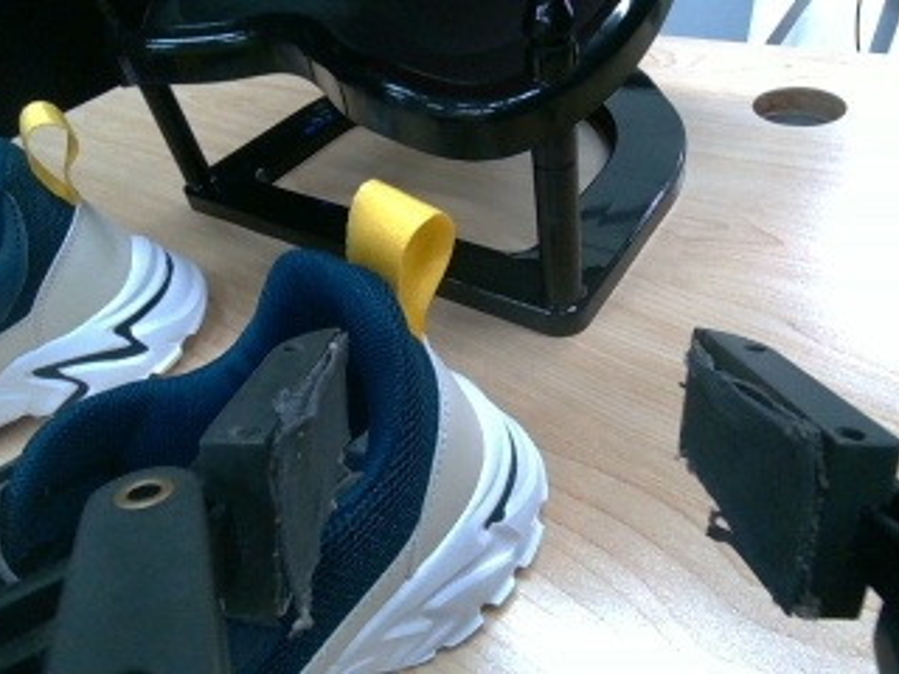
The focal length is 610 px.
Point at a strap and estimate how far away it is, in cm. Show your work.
Position in the image: (400, 231)
Opposite edges: (347, 242), (443, 275)
Size in pixels = sqrt((443 - 347)**2 + (275 - 242)**2) = 102 px
Real size ~ 2.5 cm
Depth = focal length * real size / size in pixels = 610 * 2.5 / 102 = 15.0 cm
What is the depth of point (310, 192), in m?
0.37
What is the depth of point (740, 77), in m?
0.39
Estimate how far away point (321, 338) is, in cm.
9.7
